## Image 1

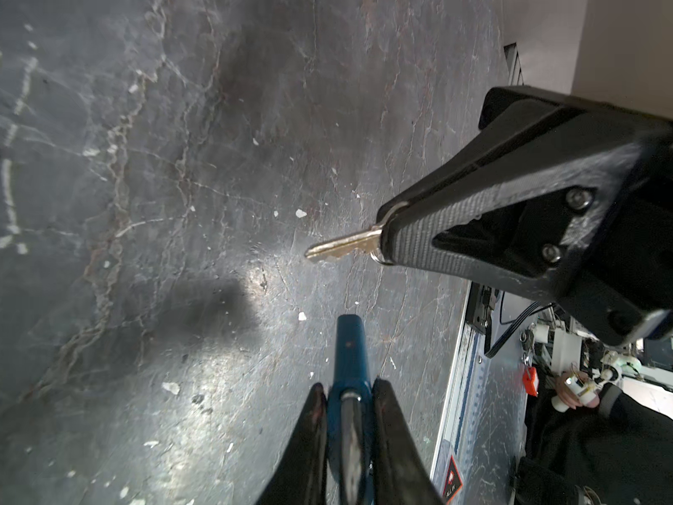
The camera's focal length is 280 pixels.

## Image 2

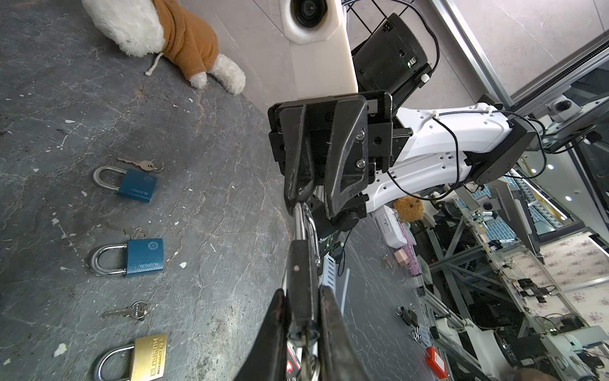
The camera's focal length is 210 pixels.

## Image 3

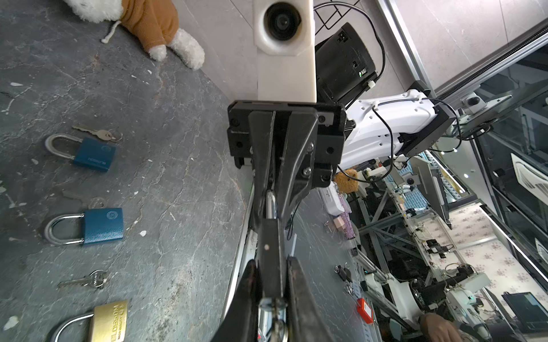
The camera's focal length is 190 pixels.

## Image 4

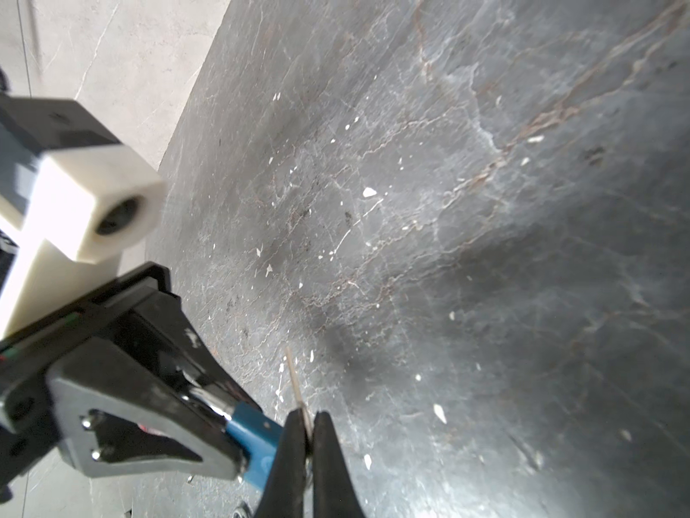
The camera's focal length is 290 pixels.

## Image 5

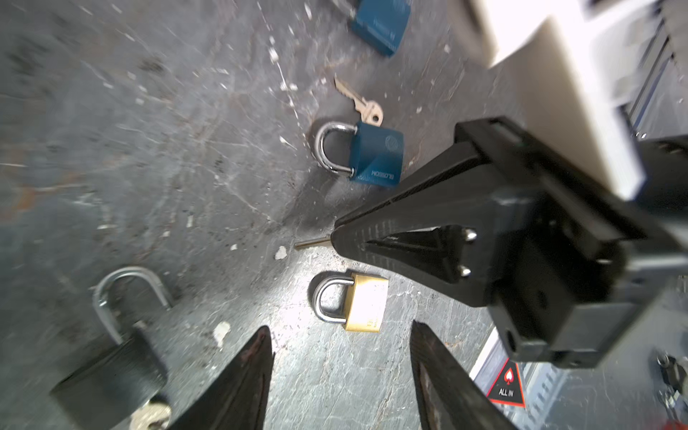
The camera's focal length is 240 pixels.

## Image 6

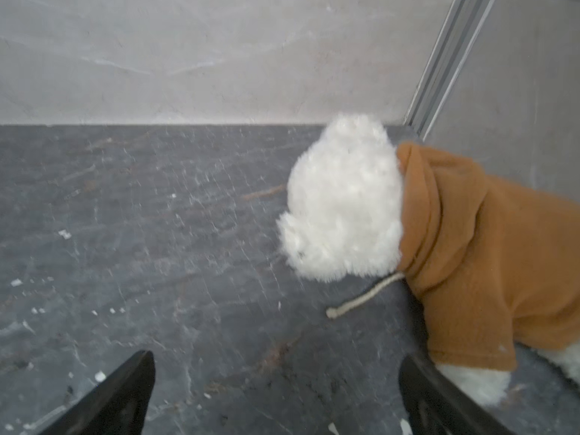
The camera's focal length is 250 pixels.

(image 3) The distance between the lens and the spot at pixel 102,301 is 20 centimetres.
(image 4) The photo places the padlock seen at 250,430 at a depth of 12 centimetres.
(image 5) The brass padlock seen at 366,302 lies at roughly 16 centimetres from the camera.
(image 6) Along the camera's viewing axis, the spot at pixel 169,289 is 22 centimetres out.
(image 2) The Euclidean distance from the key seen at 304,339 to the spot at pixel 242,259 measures 30 centimetres.
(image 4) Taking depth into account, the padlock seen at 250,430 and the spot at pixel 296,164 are 17 centimetres apart.
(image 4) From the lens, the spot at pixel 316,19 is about 22 centimetres away.
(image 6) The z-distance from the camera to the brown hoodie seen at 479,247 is 17 centimetres.
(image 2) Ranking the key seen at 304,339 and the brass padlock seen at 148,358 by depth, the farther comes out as the brass padlock.
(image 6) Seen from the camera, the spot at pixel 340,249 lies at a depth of 19 centimetres.
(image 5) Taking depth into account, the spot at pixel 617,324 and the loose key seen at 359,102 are 16 centimetres apart.
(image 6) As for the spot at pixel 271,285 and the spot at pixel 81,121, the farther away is the spot at pixel 81,121.
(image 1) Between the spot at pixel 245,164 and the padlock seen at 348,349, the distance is 8 centimetres.
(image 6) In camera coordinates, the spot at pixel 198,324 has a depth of 20 centimetres.
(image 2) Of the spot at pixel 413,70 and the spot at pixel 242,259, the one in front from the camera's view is the spot at pixel 413,70.
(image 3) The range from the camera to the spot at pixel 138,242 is 25 centimetres.
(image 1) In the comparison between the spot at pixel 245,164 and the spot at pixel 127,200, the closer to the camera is the spot at pixel 127,200.
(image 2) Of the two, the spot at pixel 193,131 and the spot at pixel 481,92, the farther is the spot at pixel 481,92.
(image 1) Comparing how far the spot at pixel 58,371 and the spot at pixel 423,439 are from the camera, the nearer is the spot at pixel 58,371.
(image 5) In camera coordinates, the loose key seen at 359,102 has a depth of 17 centimetres.
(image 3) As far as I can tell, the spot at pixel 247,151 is 17 centimetres from the camera.
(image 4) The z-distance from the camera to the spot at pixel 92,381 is 10 centimetres.
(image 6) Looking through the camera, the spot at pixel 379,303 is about 22 centimetres away.
